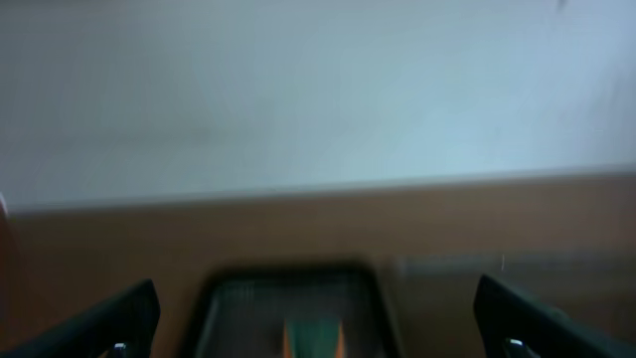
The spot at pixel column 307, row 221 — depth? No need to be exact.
The depth at the spot at pixel column 307, row 221 is 506 mm.
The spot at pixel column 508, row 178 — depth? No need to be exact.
The depth at the spot at pixel column 508, row 178 is 597 mm.
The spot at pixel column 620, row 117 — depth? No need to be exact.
The depth at the spot at pixel column 620, row 117 is 576 mm.
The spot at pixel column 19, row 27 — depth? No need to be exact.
The depth at the spot at pixel column 19, row 27 is 470 mm.
